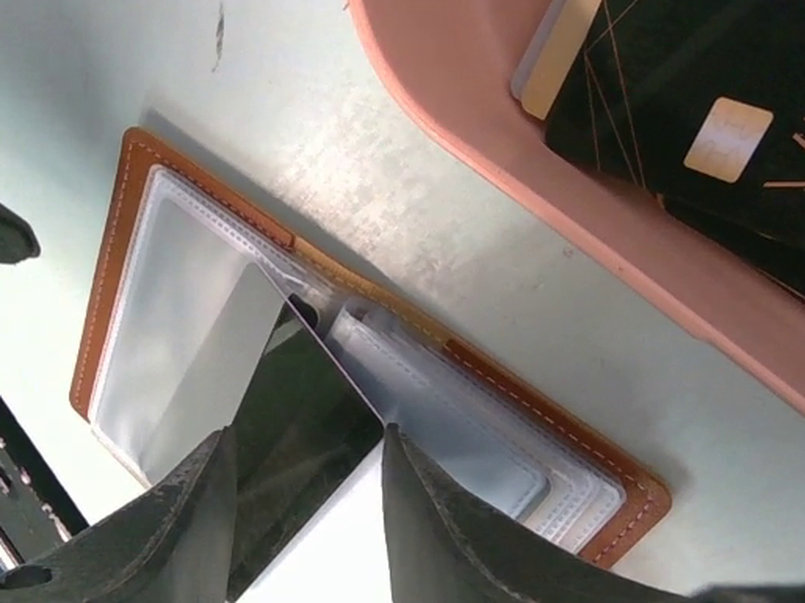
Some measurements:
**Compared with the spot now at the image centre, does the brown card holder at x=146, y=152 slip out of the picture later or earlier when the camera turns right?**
Earlier

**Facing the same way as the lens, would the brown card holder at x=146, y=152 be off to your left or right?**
Left

